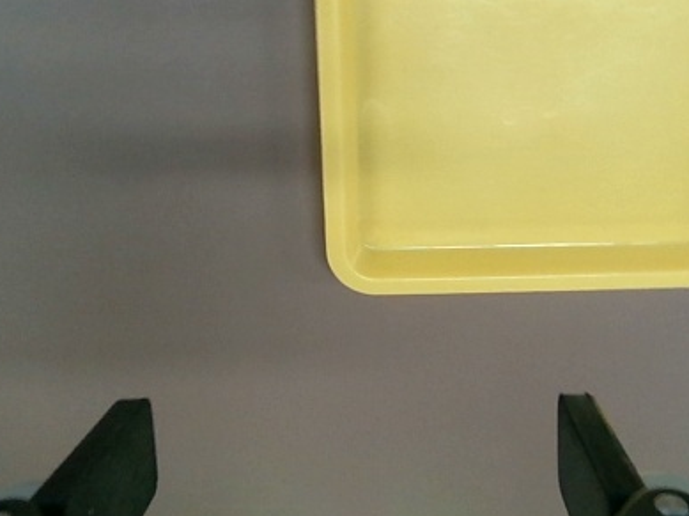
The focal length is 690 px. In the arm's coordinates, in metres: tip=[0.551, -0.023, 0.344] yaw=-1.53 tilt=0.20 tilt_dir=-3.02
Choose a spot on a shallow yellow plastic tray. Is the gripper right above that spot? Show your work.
Shallow yellow plastic tray: at (346, 101)
Where the gripper would land: (374, 91)
Error right in the image ~ -0.019 m
Error up in the image ~ -0.003 m
Image right, in the arm's axes = (cos(yaw), sin(yaw)) = (cos(-1.53), sin(-1.53)) = (0.041, -0.999)
Image up, in the arm's axes = (-sin(yaw), cos(yaw)) = (0.999, 0.041)
Move = error right * image right + error up * image up = -0.019 * (0.041, -0.999) + (-0.003) * (0.999, 0.041) = (-0.004, 0.019) m
Target = tip + move = (0.551, -0.023) + (-0.004, 0.019) = (0.547, -0.004) m
Distance to move = sqrt((-0.004)**2 + 0.019**2) = 0.019 m
Lined up (within 0.02 m)? 0.019 < 0.02, so yes
